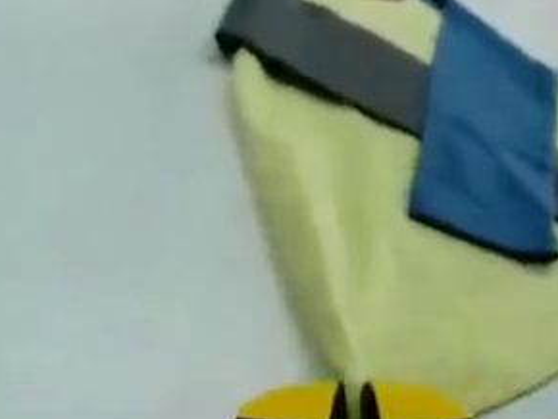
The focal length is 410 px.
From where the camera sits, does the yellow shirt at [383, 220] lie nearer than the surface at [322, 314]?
No.
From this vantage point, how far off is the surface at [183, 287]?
14.9 centimetres.
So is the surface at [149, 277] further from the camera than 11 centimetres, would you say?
Yes.
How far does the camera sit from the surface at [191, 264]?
15.6 centimetres.
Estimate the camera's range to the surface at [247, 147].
20.3 centimetres.
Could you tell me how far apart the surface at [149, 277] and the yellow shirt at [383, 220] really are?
10.6 centimetres.
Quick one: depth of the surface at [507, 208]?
20.4 centimetres.
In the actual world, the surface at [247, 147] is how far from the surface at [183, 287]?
8.3 centimetres.
